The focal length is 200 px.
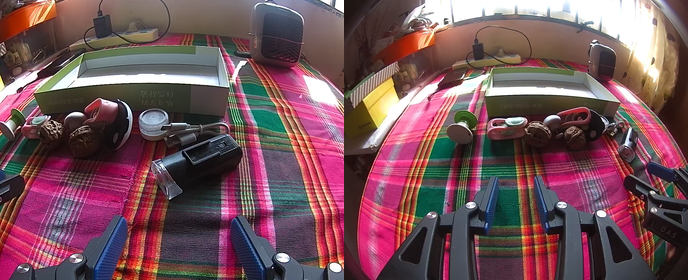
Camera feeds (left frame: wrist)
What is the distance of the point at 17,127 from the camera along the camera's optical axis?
8.00 inches

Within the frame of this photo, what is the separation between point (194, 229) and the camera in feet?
0.377

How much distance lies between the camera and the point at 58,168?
0.159 m

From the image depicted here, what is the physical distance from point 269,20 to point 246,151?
0.288 metres

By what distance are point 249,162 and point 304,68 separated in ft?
1.300

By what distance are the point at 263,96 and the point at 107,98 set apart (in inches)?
7.83

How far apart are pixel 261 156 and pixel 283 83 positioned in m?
0.199

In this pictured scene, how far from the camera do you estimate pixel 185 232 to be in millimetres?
114

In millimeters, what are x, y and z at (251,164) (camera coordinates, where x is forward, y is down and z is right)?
(154, 20, 67)

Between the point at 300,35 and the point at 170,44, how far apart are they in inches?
11.78

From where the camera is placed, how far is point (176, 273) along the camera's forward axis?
0.094 m

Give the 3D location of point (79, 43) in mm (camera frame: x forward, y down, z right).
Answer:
(478, -292, -268)

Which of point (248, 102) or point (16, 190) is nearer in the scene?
point (16, 190)

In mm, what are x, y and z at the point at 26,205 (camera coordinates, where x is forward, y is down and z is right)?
(128, 51, -129)

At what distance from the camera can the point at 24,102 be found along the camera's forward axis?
0.280 meters

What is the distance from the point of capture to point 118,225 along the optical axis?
0.097 meters

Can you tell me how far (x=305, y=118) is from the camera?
0.683ft

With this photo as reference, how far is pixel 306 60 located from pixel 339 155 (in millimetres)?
455

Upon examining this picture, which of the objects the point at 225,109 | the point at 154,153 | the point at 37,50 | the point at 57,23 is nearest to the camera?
the point at 154,153

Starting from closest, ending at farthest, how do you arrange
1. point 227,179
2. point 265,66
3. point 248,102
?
point 227,179, point 248,102, point 265,66

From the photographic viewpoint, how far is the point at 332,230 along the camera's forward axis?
0.333 feet

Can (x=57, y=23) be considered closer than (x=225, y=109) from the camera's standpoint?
No

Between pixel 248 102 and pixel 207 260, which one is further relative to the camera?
pixel 248 102
